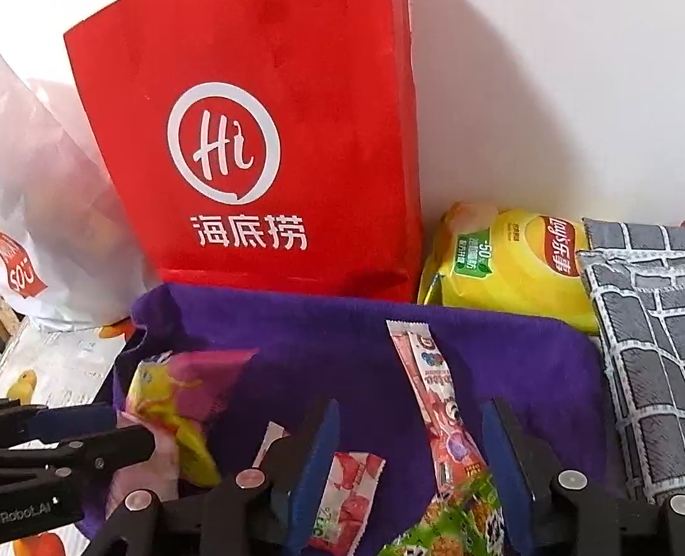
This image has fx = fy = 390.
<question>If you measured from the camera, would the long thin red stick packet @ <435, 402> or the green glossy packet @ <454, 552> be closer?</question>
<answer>the green glossy packet</answer>
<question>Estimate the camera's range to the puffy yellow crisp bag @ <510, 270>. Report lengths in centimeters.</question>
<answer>about 26.0 centimeters</answer>
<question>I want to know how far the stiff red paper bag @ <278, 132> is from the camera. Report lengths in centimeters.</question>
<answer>about 20.6 centimeters</answer>
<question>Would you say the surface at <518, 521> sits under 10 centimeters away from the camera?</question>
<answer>yep</answer>
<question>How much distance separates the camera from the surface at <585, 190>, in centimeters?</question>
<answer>about 29.1 centimeters</answer>
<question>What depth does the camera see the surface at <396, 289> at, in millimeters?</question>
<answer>about 266 millimeters</answer>
